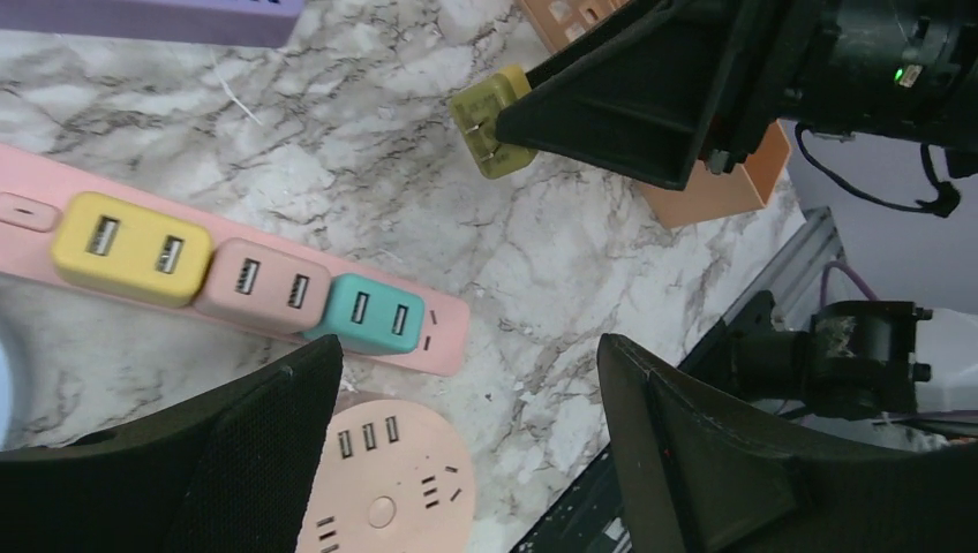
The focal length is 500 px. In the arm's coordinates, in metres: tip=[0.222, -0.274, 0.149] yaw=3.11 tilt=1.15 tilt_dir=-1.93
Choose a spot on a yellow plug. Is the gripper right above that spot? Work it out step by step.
Yellow plug: at (130, 252)
Where the gripper would land: (378, 351)
Offset right in the picture ~ -0.085 m
Offset up in the picture ~ 0.029 m
Picture right, in the arm's axes = (cos(yaw), sin(yaw)) = (cos(3.11), sin(3.11)) = (-1.000, 0.032)
Picture up, in the arm's axes = (-sin(yaw), cos(yaw)) = (-0.032, -1.000)
Move = offset right * picture right + offset up * picture up = -0.085 * (-1.000, 0.032) + 0.029 * (-0.032, -1.000) = (0.084, -0.032) m
New position = tip + move = (0.222, -0.274) + (0.084, -0.032) = (0.306, -0.306) m
Distance to move = sqrt(0.084**2 + (-0.032)**2) = 0.090 m
Lined up (within 0.02 m)? 0.090 >= 0.02, so no
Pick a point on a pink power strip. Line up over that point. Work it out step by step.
Pink power strip: at (38, 179)
Where the gripper would land: (378, 351)
Offset right in the picture ~ -0.114 m
Offset up in the picture ~ 0.060 m
Picture right, in the arm's axes = (cos(yaw), sin(yaw)) = (cos(3.11), sin(3.11)) = (-1.000, 0.032)
Picture up, in the arm's axes = (-sin(yaw), cos(yaw)) = (-0.032, -1.000)
Move = offset right * picture right + offset up * picture up = -0.114 * (-1.000, 0.032) + 0.060 * (-0.032, -1.000) = (0.112, -0.064) m
New position = tip + move = (0.222, -0.274) + (0.112, -0.064) = (0.334, -0.338) m
Distance to move = sqrt(0.112**2 + (-0.064)**2) = 0.129 m
Lined up already (within 0.02 m)? 0.129 >= 0.02, so no
